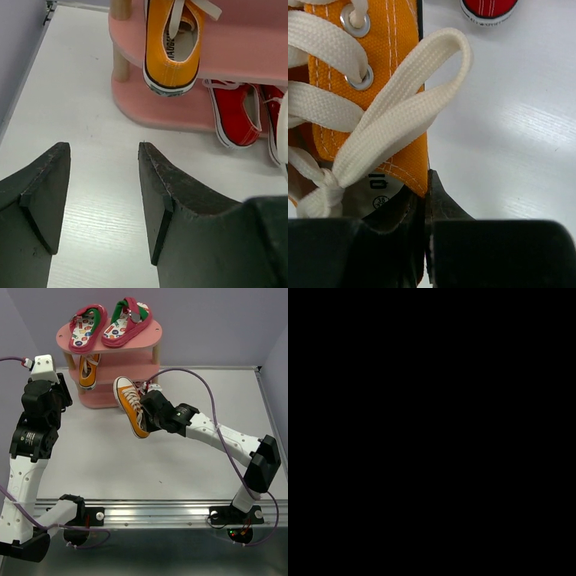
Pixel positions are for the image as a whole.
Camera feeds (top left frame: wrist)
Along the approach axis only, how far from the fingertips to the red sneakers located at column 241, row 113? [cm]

22 centimeters

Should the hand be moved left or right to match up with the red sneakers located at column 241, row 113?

Right

